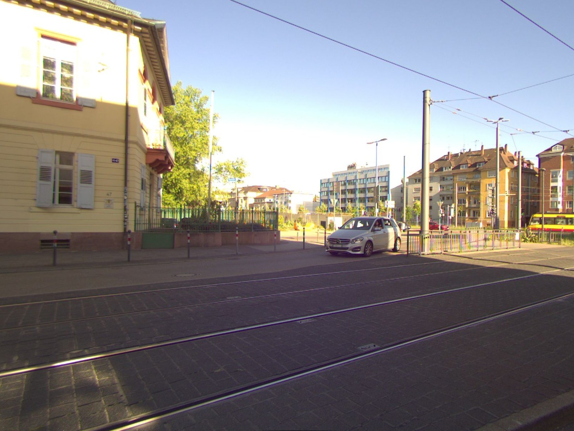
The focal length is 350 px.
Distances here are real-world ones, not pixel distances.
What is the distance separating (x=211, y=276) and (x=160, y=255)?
524 centimetres

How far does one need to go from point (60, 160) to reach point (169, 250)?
7.92m

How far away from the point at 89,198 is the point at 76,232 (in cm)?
134

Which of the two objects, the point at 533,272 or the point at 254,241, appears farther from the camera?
the point at 254,241

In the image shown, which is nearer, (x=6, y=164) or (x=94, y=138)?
(x=6, y=164)

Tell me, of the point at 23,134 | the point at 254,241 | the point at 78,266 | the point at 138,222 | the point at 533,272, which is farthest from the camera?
the point at 254,241

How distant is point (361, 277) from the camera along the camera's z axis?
8.18 meters

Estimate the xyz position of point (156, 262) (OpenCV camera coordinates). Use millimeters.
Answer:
(-4087, 1399, 11225)

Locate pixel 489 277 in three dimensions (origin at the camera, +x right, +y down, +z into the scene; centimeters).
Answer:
(485, 143, 828)

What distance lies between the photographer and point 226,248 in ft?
49.3

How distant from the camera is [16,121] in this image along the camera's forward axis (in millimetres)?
12831

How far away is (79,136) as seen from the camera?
13.9m

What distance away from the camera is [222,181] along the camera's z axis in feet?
201

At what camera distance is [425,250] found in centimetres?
1420

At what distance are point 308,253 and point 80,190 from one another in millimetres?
9042

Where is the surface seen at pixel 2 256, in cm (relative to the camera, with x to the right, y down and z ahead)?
(-879, 124, 1125)

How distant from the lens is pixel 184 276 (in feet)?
26.8

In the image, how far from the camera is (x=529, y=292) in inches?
259

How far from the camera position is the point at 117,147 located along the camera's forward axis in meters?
14.5

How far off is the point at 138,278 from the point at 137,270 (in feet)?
4.32

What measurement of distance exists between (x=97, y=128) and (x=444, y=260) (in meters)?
13.7

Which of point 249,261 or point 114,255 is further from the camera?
point 114,255

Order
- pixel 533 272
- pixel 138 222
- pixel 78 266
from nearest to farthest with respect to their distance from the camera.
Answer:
pixel 533 272
pixel 78 266
pixel 138 222
